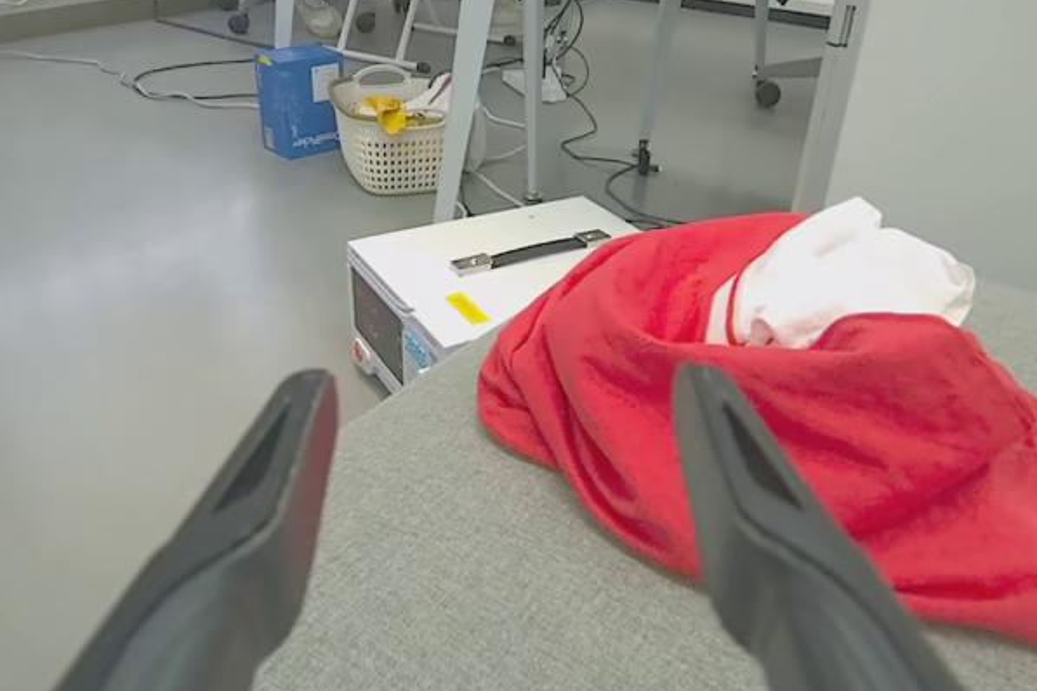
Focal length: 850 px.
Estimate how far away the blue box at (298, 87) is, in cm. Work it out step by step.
Actual size ≈ 19.7 cm
Endpoints: (298, 46), (298, 157)
Apparent size = 157 − 46 = 111 px
Distance from the camera = focal length × actual size / apparent size = 850 × 19.7 / 111 = 150.9 cm
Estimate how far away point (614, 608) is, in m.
0.263
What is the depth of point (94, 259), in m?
1.281
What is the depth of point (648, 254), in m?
0.344
